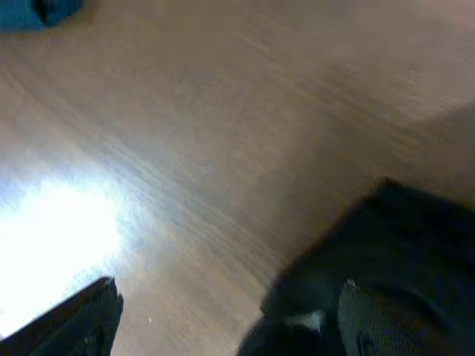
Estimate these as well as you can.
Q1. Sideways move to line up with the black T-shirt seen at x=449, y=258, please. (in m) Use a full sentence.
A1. Compared with the fingertips, the black T-shirt seen at x=449, y=258 sits off to the side by 0.151 m right.

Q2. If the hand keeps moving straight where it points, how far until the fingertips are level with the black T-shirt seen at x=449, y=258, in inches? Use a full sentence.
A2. Along the gripper's pointing direction, the black T-shirt seen at x=449, y=258 lies ahead of the fingertips by 4.1 in.

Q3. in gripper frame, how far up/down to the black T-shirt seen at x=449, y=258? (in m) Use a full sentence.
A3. The up/down move of the end effector in its own frame that lines it up with the black T-shirt seen at x=449, y=258 is 0.070 m down.

